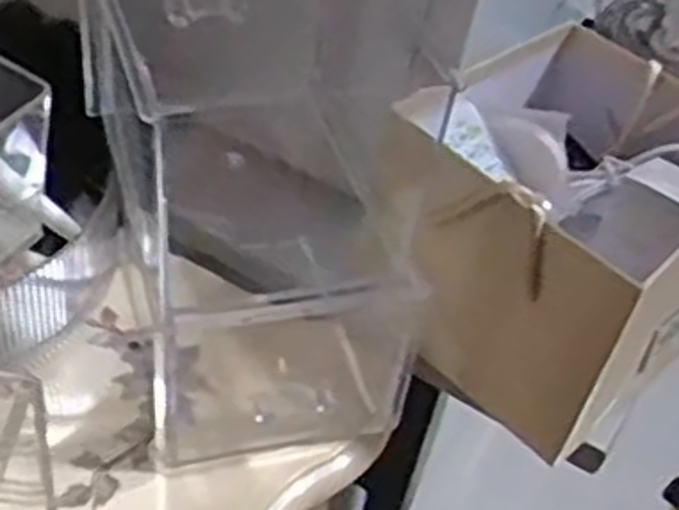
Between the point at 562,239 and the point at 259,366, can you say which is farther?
the point at 259,366

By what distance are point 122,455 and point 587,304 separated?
207 mm

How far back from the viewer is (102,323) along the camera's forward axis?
0.500 metres

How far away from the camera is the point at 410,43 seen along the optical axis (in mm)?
470

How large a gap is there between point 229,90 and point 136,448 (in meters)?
0.166

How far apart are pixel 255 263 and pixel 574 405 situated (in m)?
0.189

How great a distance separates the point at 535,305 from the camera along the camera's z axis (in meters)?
0.423

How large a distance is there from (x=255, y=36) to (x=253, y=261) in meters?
0.129

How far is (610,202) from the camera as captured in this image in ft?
1.615

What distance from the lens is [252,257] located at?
0.539 metres

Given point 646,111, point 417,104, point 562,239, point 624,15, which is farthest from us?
point 624,15

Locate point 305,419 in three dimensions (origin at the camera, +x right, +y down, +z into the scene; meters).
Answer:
(-0.015, 0.073, 0.449)

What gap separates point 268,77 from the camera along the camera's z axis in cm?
46.6

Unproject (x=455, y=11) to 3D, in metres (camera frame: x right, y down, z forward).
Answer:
(0.052, -0.108, 0.463)

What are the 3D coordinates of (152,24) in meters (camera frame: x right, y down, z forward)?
(-0.081, -0.100, 0.445)

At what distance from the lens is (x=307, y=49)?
1.525ft

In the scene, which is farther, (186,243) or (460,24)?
(186,243)

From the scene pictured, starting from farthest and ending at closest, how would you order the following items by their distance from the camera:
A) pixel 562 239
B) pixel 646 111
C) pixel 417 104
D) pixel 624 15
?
pixel 624 15 → pixel 646 111 → pixel 417 104 → pixel 562 239

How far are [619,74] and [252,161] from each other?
7.18 inches

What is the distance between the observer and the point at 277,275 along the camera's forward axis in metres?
0.543

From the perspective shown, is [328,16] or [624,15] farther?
[624,15]

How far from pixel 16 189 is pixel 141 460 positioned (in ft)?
0.424

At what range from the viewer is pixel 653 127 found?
1.625ft
